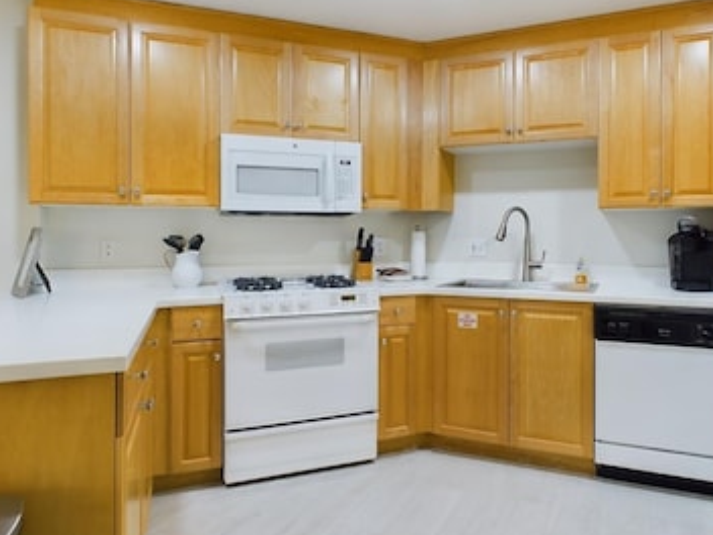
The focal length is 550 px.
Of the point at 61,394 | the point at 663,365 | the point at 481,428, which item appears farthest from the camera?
the point at 481,428

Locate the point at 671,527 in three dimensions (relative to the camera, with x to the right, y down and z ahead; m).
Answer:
(1.29, 1.05, 2.22)

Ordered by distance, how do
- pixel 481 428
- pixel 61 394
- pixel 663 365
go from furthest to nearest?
1. pixel 481 428
2. pixel 663 365
3. pixel 61 394

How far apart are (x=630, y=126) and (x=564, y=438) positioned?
1617 mm

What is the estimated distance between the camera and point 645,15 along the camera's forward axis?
252cm

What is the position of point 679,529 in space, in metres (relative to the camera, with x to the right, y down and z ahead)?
(1.32, 1.05, 2.20)

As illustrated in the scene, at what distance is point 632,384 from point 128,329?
7.07 feet

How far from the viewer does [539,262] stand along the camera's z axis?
10.6 ft

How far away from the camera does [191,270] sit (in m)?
2.99

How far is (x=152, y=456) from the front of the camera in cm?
258

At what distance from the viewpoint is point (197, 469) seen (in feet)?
9.05

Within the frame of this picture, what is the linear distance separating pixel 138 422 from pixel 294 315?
996 mm

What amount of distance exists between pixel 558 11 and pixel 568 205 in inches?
44.0

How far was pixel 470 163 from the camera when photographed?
136 inches

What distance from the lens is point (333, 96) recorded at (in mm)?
3088

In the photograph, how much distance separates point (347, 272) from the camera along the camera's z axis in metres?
3.53

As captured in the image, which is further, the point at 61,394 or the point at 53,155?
the point at 53,155

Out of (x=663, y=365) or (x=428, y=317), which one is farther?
(x=428, y=317)

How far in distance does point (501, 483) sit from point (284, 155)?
1.99 m

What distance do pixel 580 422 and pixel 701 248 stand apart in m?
1.04

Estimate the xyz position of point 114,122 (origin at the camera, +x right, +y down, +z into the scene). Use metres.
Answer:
(-1.16, -0.72, 2.75)

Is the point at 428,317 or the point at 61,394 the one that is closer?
the point at 61,394

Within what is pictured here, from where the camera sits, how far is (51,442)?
1.42 metres
